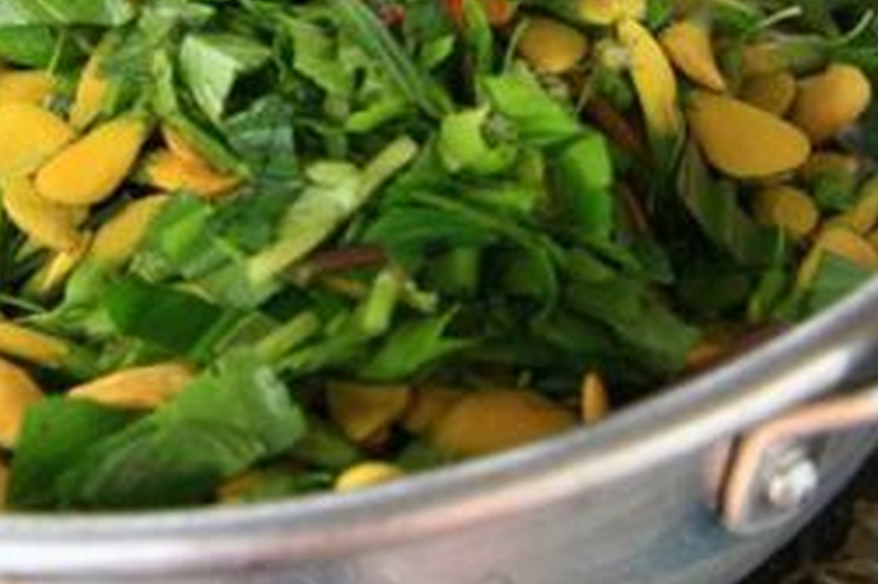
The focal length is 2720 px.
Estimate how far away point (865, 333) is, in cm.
40.0
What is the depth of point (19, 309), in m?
0.477
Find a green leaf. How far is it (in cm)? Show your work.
Position in the image: (190, 442)
Edge pixels: (61, 498), (288, 396)
Apparent span = √((288 − 61)² + (498 − 396)²) = 249 px
Physical span ≈ 3.9 cm
Depth = focal length × physical span / apparent span = 2720 × 3.9 / 249 = 42.6 cm
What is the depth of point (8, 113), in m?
0.484
